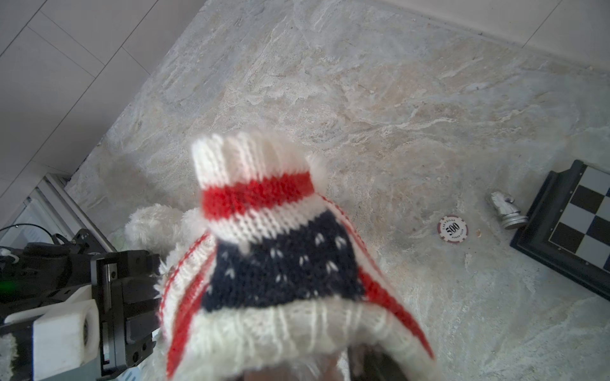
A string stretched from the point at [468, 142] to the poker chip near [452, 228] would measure 14 cm.
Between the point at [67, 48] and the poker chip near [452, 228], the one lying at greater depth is the point at [67, 48].
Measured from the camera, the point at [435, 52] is 40 cm away.
